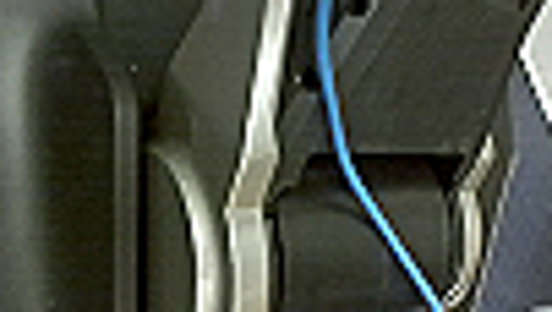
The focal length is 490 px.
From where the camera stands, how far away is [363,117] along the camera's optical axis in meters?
0.197

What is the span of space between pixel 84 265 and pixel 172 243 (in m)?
0.049

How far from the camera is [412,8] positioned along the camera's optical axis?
0.591ft

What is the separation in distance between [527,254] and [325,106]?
1182 mm

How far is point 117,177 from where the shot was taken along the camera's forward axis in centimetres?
20.9

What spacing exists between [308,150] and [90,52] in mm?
113

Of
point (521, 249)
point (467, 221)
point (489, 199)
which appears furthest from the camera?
point (521, 249)

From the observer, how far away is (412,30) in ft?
0.609

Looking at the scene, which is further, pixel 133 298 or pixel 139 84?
pixel 139 84

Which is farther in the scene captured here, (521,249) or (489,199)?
(521,249)

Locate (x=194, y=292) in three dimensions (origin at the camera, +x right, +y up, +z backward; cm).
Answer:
(-3.1, -5.2, -18.5)

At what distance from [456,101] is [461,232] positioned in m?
0.081

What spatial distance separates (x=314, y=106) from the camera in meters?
0.177

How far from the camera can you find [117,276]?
0.687 ft

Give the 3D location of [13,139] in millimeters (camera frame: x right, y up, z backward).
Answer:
(-117, 7, -223)

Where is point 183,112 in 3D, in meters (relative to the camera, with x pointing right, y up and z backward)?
(-0.039, 0.018, -0.209)

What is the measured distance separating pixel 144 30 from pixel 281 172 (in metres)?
0.161

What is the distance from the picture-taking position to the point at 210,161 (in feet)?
0.620

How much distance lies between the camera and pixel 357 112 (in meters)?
0.193

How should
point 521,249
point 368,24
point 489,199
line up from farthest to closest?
point 521,249
point 489,199
point 368,24

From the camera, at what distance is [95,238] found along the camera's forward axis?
216 millimetres

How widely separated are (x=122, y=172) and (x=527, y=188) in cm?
116.0

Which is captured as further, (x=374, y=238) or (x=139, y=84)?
(x=139, y=84)
